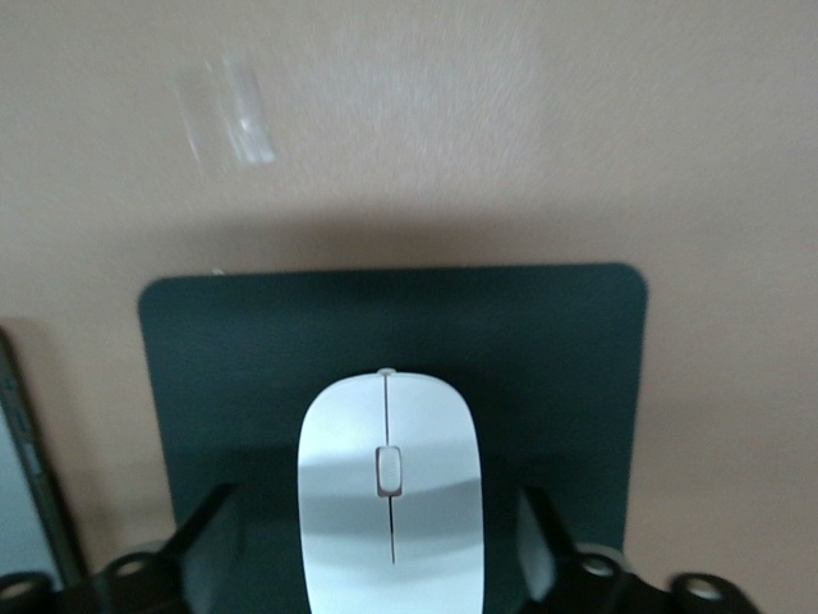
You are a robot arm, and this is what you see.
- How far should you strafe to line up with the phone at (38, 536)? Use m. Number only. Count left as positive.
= 0.113
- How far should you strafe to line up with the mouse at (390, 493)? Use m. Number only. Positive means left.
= -0.003
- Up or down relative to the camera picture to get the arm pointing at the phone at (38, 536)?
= down
